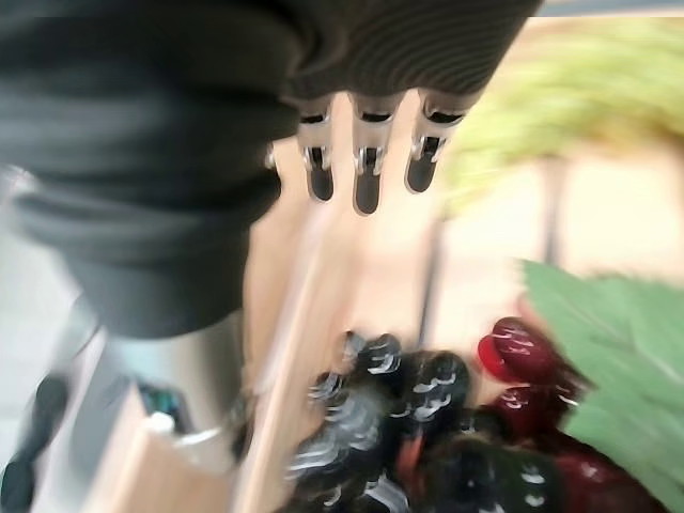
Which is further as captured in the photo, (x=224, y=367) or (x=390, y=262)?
(x=390, y=262)

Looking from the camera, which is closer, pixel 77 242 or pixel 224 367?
pixel 77 242

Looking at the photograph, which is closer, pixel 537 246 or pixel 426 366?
pixel 426 366

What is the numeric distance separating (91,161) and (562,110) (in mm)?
293

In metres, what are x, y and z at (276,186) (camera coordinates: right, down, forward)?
(-0.010, -0.017, 0.065)

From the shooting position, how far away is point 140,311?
2.48 inches

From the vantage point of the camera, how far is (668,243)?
8.10 inches

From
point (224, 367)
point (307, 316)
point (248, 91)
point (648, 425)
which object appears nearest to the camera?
point (248, 91)

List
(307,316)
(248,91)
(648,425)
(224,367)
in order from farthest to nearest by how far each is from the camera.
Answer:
(307,316) > (648,425) > (224,367) > (248,91)

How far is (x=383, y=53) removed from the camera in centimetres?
6.7

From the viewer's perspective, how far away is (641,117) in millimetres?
217

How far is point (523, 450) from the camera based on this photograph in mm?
117

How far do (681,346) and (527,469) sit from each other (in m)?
0.10

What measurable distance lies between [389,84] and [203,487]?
21.8 centimetres

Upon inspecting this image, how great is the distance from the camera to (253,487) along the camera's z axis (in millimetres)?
208

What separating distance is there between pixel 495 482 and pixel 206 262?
0.350 ft

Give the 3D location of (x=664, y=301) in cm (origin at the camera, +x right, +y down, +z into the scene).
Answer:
(15.1, 1.3, 14.9)

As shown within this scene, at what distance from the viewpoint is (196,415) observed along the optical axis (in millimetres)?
82

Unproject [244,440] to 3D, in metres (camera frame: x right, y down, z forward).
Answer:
(-0.023, 0.047, 0.094)

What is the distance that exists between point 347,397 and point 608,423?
105mm

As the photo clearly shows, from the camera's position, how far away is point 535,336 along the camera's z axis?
0.552 ft

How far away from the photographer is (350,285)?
0.27 metres

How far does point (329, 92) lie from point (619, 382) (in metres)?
0.16
